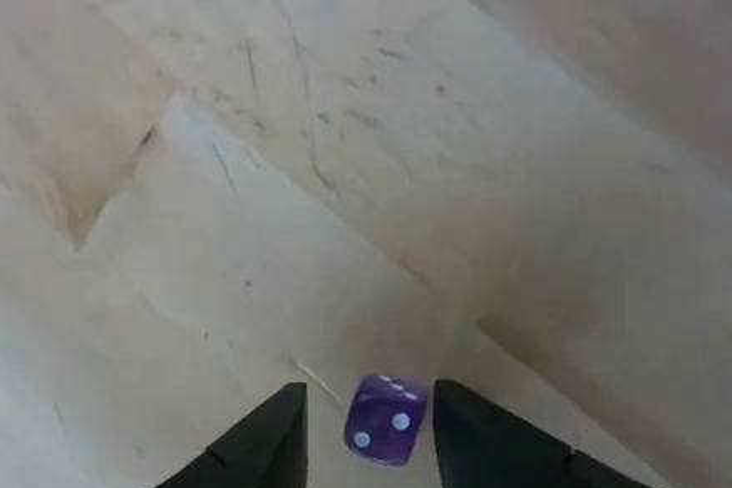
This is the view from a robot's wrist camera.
Looking through the camera, the pale wood-block table at (540, 200) is about 4 inches away.
The small translucent purple plastic die at (382, 418) appears at a camera distance of 4 inches.
